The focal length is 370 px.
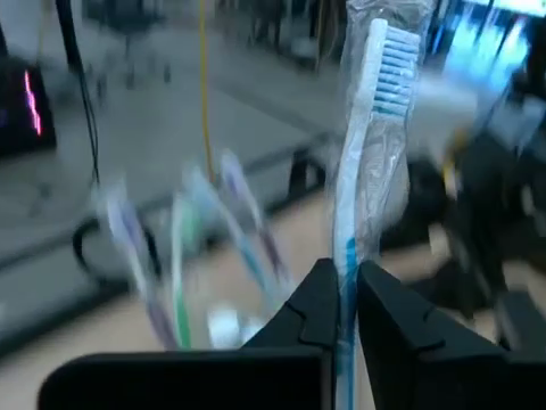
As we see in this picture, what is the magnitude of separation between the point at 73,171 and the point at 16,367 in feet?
6.536

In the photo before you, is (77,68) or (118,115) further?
(77,68)

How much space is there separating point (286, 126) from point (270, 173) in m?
0.720

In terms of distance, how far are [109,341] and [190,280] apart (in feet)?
0.321

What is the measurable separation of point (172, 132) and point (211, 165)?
0.496 meters

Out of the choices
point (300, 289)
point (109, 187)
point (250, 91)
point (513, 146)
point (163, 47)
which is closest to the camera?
point (300, 289)

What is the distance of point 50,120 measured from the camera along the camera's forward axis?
217.9cm

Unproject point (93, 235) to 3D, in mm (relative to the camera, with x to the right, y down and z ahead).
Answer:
(-763, 130, 1665)

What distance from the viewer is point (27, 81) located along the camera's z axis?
2.022m

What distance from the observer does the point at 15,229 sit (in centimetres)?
169.3

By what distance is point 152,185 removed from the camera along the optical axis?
204.6 centimetres

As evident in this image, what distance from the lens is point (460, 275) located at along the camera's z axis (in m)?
0.223

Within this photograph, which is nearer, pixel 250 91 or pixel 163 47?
pixel 250 91

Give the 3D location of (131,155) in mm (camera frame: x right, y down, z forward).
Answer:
(-830, -293, 2280)

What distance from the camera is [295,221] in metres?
0.525

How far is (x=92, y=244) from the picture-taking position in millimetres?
1620

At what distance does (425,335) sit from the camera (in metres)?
0.060

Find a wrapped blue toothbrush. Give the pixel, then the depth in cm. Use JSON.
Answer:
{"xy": [369, 125], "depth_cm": 11.2}
